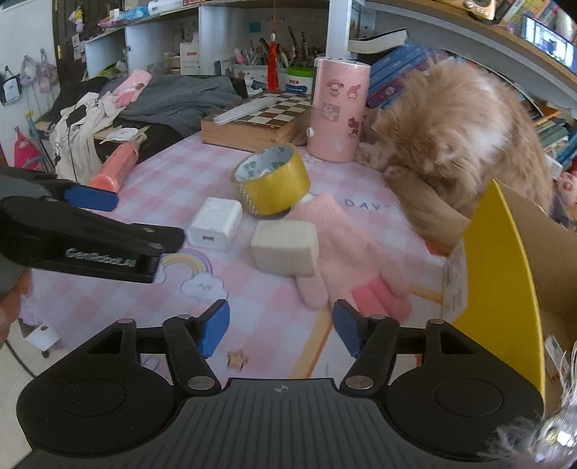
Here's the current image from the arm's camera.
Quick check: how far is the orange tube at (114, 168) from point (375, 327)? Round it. 0.37 meters
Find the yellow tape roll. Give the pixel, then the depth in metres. (272, 180), 0.26 meters
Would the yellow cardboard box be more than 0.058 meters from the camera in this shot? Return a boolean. True
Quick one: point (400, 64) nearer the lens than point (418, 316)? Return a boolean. False
